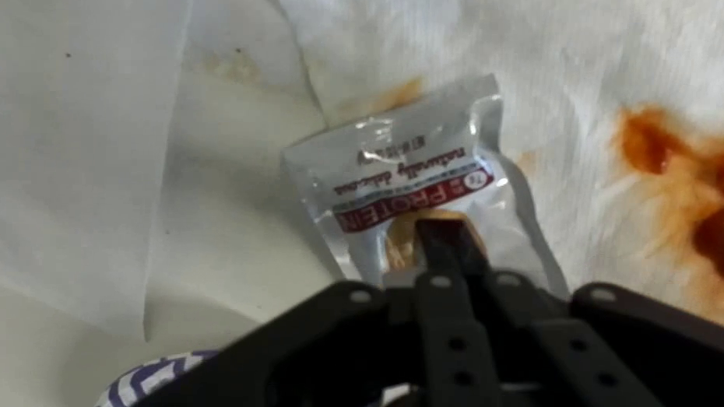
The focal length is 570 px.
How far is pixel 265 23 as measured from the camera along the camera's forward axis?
0.170 metres

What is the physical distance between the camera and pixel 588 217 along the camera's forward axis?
186 millimetres

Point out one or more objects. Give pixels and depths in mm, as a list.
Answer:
- packet (407,165): 181 mm
- stained paper towel (610,40): 158 mm

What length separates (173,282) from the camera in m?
0.227

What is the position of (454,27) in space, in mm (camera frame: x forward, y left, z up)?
(163, -26, 50)

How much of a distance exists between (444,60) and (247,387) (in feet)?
0.370

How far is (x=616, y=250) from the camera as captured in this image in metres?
0.190

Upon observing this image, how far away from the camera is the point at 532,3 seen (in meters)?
0.157

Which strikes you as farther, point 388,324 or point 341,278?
point 341,278

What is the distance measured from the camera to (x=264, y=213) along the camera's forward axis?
0.204 m

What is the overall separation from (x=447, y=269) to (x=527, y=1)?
7.7 centimetres

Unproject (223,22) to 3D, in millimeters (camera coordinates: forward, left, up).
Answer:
(172, 42, 55)

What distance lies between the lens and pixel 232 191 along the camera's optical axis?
20.1cm

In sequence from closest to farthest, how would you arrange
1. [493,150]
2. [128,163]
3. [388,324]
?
[388,324] → [493,150] → [128,163]

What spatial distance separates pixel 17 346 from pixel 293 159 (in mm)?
178

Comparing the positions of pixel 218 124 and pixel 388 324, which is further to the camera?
pixel 218 124

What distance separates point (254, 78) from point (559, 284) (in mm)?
122

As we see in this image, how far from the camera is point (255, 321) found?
0.753 feet
